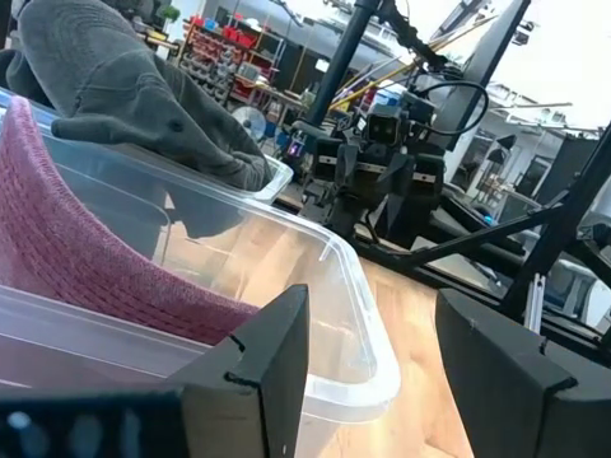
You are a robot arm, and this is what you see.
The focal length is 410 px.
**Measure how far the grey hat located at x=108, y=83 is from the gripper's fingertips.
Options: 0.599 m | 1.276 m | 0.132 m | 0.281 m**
0.281 m

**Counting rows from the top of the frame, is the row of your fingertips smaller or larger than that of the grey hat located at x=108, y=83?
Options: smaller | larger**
larger

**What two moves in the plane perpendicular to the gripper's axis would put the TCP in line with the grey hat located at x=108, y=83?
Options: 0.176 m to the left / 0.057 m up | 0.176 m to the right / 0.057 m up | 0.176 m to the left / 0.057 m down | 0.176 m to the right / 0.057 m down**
0.176 m to the left / 0.057 m up

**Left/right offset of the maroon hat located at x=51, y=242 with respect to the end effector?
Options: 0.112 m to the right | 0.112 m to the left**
0.112 m to the left

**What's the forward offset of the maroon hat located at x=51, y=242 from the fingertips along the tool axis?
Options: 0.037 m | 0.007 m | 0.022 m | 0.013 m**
0.037 m

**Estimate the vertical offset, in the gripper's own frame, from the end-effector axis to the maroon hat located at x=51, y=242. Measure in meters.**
0.003 m up

